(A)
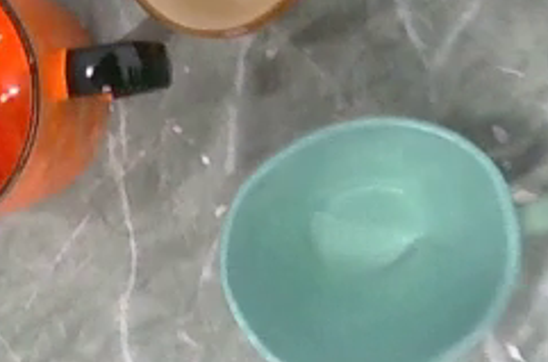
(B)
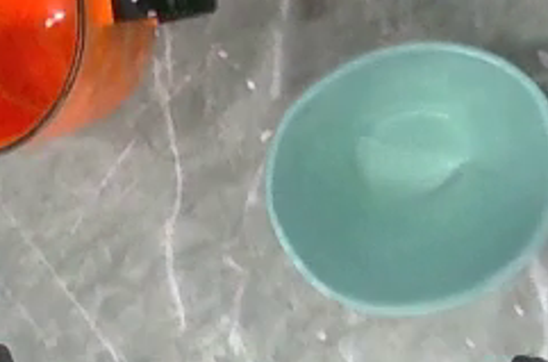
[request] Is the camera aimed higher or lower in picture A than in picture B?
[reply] higher
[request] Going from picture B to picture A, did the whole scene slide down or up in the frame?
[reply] down
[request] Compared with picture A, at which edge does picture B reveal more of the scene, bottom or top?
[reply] bottom
